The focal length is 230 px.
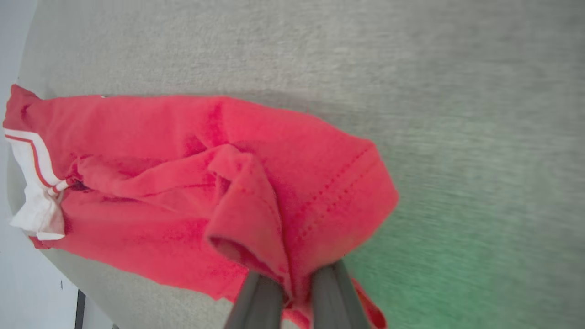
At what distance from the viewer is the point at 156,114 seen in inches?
5.56

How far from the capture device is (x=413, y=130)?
0.104m

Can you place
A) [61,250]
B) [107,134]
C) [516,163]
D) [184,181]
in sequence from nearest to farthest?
[516,163] → [184,181] → [107,134] → [61,250]

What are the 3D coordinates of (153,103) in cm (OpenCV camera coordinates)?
(-9.0, -4.0, 14.5)

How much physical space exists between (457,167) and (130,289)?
26.8 centimetres

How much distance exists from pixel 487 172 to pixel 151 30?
0.845 feet

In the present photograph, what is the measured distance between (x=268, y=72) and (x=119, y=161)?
0.131m

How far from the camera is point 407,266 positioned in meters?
0.101

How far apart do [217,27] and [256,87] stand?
62 millimetres

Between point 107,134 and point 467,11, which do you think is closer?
point 467,11

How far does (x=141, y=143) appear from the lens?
15.2 centimetres

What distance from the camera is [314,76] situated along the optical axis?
12.5 centimetres

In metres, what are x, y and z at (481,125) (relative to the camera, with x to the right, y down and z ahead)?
(0.081, -0.017, 0.094)

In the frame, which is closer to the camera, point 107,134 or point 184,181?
point 184,181

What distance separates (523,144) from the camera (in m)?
0.088

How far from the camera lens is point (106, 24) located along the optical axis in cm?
23.5

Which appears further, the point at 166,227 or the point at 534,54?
the point at 166,227

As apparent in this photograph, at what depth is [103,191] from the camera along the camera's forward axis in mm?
164

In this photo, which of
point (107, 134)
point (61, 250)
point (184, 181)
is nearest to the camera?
point (184, 181)

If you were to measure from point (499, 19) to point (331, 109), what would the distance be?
0.273 feet

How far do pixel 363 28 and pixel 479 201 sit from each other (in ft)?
0.327

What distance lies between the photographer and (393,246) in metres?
0.104

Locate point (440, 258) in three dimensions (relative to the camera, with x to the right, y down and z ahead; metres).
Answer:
(0.064, 0.041, 0.097)
